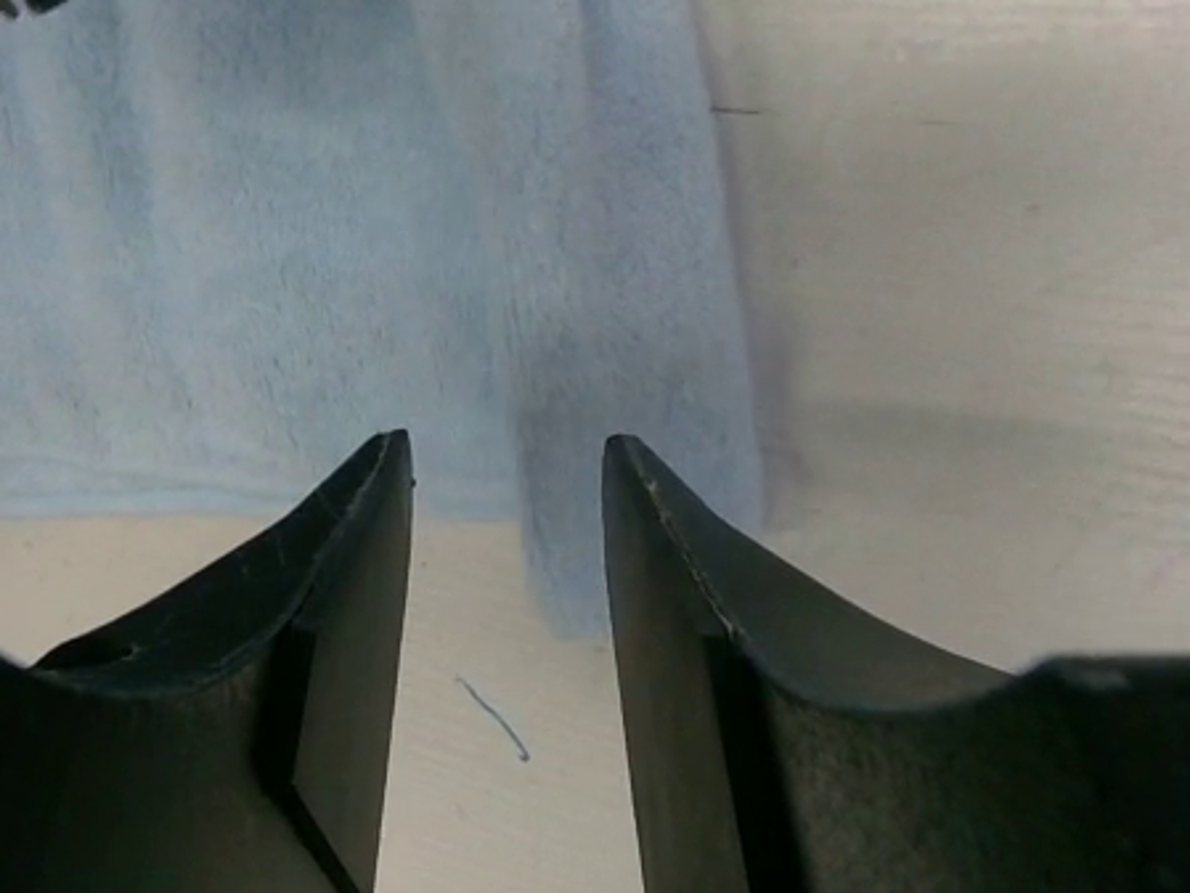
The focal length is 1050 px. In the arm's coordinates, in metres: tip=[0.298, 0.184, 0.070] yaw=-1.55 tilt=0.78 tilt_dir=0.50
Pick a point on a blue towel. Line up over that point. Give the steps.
Blue towel: at (361, 170)
Going straight down, the gripper lands at: (630, 374)
Error right in the picture ≈ -0.059 m
Error up in the picture ≈ 0.038 m
Picture right, in the arm's axes = (cos(yaw), sin(yaw)) = (cos(-1.55), sin(-1.55)) = (0.021, -1.000)
Picture up, in the arm's axes = (-sin(yaw), cos(yaw)) = (1.000, 0.021)
Move = error right × picture right + error up × picture up = -0.059 × (0.021, -1.000) + 0.038 × (1.000, 0.021) = (0.037, 0.060) m
New position = tip + move = (0.298, 0.184) + (0.037, 0.060) = (0.335, 0.244) m
Length of the move = √(0.037² + 0.060²) = 0.070 m
Lined up to begin with (within 0.02 m)? 0.070 ≥ 0.02, so no
